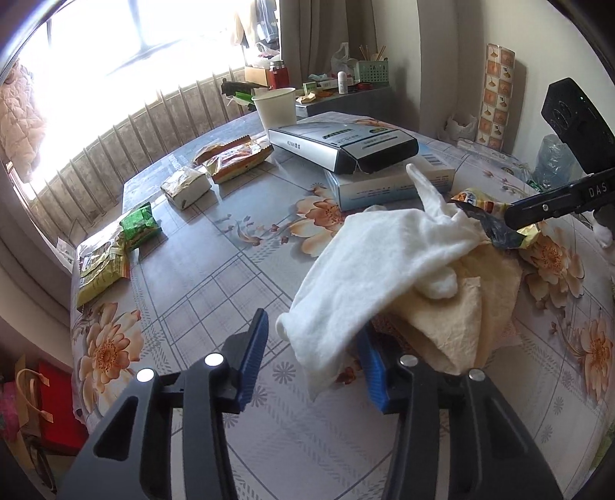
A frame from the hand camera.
### Point [204, 364] — depth? (in centimeters) Answer in a sentence.
That's 7.2cm.

### How far is point [377, 131] to point [204, 364]? (in centimeters) Answer in a sentence.
It's about 24.2cm.

### In three-dimensional space, how far apart are point [297, 200] and point [361, 236]? (in centimeters) Tell me briefly.
roughly 13.3cm

### Judging from the image, how far is point [459, 372] from point [198, 217]? (in centimeters) Answer in a sentence.
The distance is about 28.5cm.

### How far does the camera sit from point [236, 432]? (in centimeters) Answer in a sentence.
Its depth is about 11.3cm.

### Looking at this photo, is point [198, 217] farther from the camera than point [377, 131]?
yes

